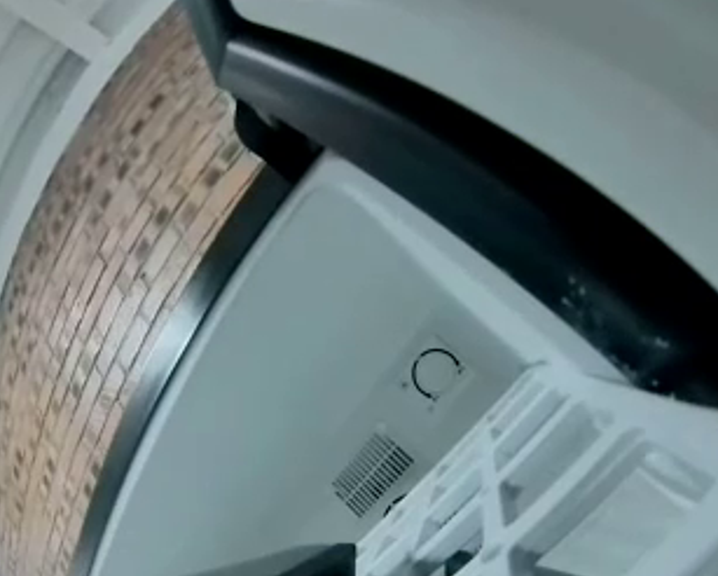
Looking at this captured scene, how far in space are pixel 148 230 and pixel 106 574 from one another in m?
0.68

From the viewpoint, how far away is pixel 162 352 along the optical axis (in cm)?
15.6

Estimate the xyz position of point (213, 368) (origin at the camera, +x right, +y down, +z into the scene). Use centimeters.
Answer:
(-6.8, 3.5, 15.7)

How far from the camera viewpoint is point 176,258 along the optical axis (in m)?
0.67

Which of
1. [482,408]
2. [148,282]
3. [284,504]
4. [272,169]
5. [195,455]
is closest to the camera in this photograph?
[272,169]

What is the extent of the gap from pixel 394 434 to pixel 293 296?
0.20 meters

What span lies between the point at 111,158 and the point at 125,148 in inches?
2.26

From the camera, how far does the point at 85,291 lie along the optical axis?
0.77m

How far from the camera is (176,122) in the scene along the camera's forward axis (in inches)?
30.16

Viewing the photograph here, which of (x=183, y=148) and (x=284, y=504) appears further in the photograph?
(x=183, y=148)

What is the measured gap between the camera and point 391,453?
0.31 metres

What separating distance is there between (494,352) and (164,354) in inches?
9.61

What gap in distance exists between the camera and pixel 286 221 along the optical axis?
144 millimetres

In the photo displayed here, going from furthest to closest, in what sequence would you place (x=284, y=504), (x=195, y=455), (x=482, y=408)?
(x=284, y=504)
(x=482, y=408)
(x=195, y=455)

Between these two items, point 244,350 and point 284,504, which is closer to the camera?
point 244,350

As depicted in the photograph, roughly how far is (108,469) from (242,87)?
0.20 meters

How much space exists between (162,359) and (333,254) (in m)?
0.09

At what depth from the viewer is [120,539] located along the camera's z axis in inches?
6.45

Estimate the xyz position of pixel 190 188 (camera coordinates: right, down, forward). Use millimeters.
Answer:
(-331, -205, 694)

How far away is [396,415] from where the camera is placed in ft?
1.02

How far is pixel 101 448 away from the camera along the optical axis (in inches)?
25.98

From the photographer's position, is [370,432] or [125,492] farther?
[370,432]

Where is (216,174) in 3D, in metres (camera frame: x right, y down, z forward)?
(-0.270, -0.222, 0.675)
